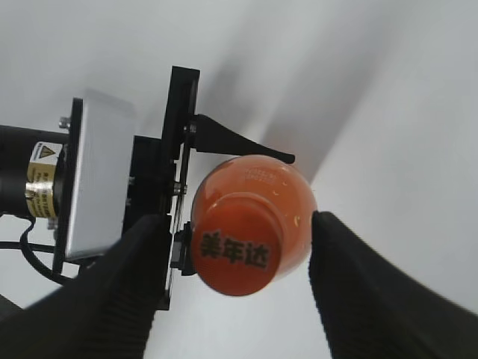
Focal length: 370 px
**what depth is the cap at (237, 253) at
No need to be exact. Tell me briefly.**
It's about 12cm away.

